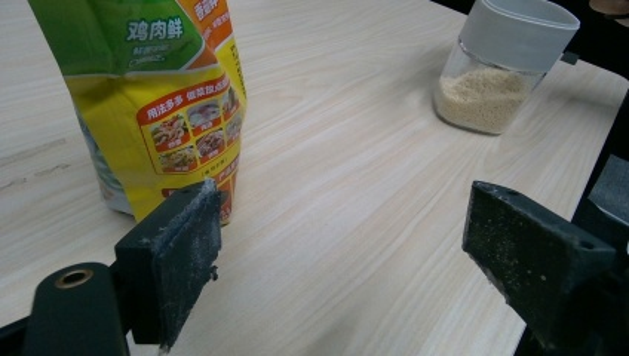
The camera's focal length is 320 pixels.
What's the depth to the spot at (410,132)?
Approximately 0.294 metres
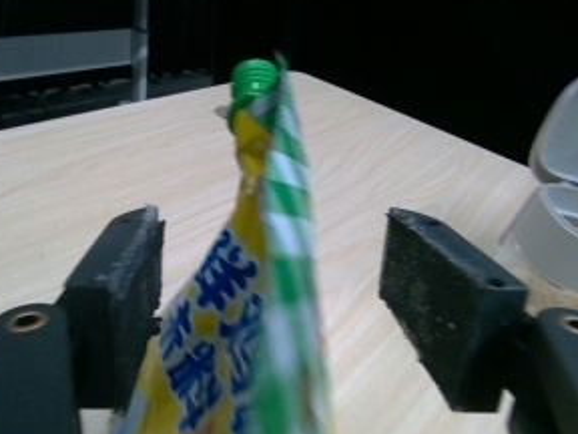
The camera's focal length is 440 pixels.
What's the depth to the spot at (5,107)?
Approximately 1.787 metres
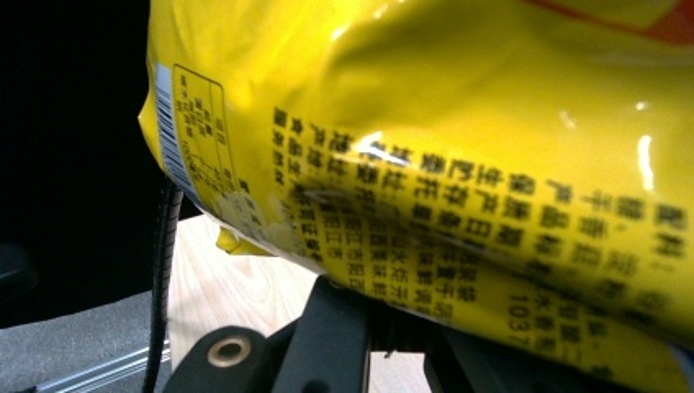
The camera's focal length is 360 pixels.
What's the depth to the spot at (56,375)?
Approximately 1.003 metres
